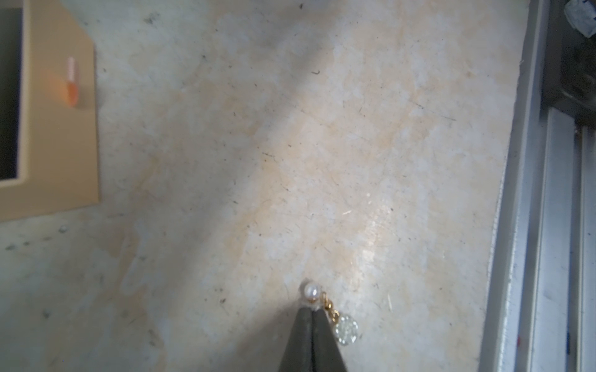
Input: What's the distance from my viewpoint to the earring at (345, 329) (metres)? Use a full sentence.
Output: The estimated depth of the earring at (345, 329) from the camera is 0.098 metres.
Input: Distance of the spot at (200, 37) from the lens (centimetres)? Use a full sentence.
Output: From where the picture was taken, the spot at (200, 37) is about 12.4 centimetres away.
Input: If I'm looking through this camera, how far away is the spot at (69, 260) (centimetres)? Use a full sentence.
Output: The camera sees the spot at (69, 260) at a depth of 8.7 centimetres.
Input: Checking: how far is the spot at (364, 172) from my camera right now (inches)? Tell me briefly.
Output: The depth of the spot at (364, 172) is 4.8 inches.
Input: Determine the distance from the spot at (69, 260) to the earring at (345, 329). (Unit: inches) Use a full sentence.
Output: In the real scene, the spot at (69, 260) and the earring at (345, 329) are separated by 4.8 inches, point to point.
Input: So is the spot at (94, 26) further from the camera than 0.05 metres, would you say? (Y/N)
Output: Y.
